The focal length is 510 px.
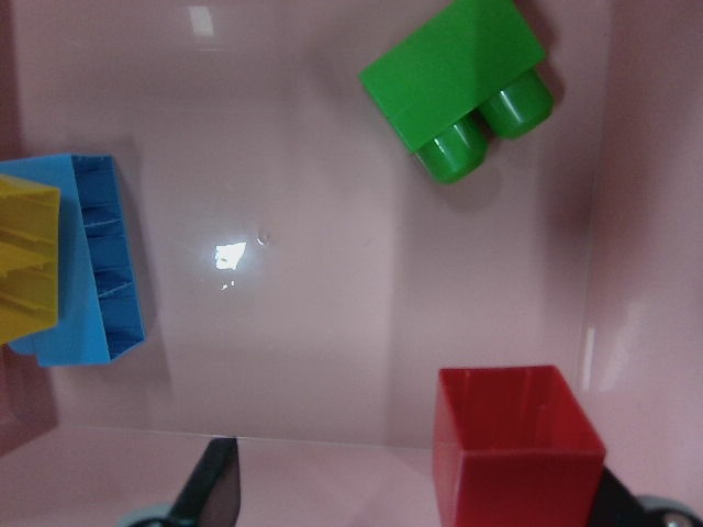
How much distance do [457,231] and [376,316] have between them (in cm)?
5.7

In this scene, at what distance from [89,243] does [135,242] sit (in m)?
0.021

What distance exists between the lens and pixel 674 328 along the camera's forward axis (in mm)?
171

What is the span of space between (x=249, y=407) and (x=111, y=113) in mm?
162

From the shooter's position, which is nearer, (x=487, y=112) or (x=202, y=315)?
(x=487, y=112)

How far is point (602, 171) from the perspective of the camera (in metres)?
0.226

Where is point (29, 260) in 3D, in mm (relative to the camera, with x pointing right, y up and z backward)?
(-133, 1, -209)

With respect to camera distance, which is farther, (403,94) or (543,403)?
(403,94)

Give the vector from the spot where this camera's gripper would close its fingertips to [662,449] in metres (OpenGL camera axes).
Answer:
(0.095, -0.007, -0.016)

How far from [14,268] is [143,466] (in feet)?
0.376

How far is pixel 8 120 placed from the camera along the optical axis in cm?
25.0

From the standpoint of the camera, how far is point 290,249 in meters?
0.250

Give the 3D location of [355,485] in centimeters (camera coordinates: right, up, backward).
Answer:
(0.1, -10.5, -24.0)

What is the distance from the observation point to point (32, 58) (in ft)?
0.799

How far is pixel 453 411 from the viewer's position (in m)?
0.137

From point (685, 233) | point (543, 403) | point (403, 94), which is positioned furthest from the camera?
point (403, 94)

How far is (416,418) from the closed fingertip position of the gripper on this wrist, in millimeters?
106

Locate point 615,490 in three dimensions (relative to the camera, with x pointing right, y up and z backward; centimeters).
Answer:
(5.8, -5.1, -11.3)

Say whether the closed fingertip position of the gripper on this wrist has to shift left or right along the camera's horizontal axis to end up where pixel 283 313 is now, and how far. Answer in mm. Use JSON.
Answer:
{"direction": "left", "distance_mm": 47}

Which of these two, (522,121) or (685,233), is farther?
(522,121)

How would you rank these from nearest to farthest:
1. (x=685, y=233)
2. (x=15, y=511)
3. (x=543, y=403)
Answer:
(x=543, y=403) < (x=685, y=233) < (x=15, y=511)

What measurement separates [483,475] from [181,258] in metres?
0.187

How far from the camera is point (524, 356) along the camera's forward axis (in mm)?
250

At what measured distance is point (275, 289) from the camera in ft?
0.836

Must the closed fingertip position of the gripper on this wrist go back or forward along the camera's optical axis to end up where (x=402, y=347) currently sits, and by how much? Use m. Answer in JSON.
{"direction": "forward", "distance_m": 0.095}

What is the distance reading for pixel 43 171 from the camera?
0.220 meters

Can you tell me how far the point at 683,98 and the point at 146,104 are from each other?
0.221 m
